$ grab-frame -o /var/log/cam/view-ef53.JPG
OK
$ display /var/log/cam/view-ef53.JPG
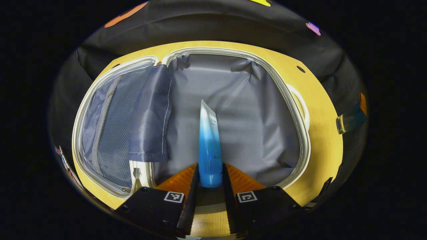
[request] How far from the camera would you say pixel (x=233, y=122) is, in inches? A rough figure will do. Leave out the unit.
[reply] 7
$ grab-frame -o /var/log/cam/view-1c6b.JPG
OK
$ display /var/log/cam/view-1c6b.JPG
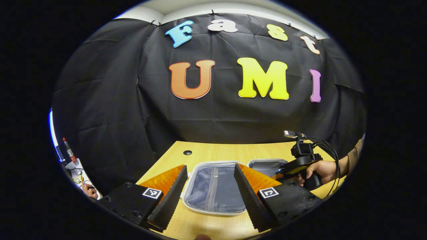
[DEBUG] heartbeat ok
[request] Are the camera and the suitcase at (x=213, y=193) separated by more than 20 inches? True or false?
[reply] False
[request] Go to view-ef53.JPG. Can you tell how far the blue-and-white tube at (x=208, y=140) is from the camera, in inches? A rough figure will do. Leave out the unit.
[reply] 5
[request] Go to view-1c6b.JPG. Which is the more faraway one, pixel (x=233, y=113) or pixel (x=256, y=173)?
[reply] pixel (x=233, y=113)
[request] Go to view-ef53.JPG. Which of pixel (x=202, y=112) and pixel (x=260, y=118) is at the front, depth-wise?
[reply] pixel (x=202, y=112)
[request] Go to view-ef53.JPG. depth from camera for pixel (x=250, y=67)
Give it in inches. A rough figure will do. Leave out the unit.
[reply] 8
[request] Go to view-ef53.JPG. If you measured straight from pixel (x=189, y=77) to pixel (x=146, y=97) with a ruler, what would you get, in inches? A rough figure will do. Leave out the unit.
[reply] 5
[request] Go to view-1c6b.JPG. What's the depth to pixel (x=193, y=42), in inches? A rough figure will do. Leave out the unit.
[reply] 20
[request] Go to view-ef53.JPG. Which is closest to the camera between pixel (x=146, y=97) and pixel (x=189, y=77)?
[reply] pixel (x=146, y=97)
